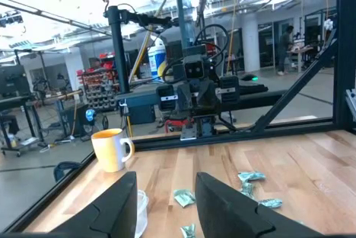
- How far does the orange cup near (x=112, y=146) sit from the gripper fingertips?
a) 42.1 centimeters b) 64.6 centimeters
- a) 42.1 centimeters
